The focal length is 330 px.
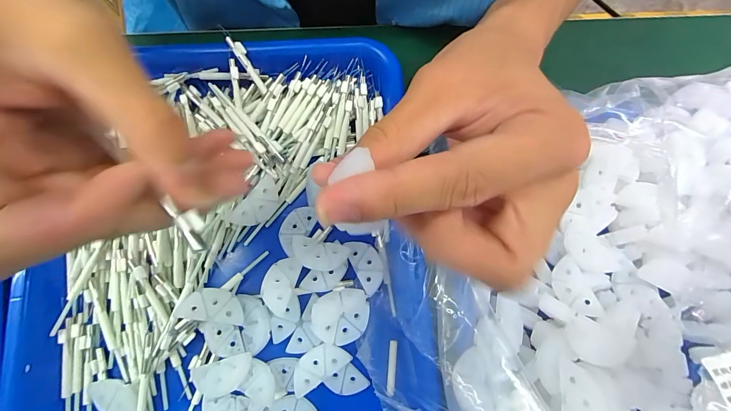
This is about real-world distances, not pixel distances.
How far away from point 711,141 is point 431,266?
0.207 metres

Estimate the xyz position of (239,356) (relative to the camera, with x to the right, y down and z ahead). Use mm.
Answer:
(-78, 94, 207)

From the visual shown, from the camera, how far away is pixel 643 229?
21.3 cm

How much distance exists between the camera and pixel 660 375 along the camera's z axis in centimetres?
21.2

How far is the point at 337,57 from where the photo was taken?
0.247 metres

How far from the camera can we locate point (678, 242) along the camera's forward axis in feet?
0.664

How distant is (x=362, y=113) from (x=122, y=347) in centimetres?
22.3

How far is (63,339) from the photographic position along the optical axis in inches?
8.25

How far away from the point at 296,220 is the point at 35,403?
0.610 ft

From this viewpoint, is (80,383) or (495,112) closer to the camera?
(495,112)

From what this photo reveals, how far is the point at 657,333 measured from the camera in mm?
214

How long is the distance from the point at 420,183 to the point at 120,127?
9.7 centimetres

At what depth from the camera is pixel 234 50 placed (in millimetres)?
231

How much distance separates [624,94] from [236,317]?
281 mm

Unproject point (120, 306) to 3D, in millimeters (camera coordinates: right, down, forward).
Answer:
(-158, 66, 216)

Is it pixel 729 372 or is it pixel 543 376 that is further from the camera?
pixel 543 376

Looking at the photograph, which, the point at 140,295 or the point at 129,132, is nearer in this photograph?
the point at 129,132

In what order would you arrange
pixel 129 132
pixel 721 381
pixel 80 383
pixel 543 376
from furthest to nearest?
pixel 80 383 → pixel 543 376 → pixel 721 381 → pixel 129 132

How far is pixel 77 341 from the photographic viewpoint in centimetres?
21.3

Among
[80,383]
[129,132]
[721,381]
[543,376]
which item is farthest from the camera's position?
[80,383]

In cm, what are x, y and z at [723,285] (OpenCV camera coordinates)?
(23.3, 5.2, 21.8)

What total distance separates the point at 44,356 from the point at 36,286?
4.3cm

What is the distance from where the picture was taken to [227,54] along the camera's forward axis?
23.4 centimetres
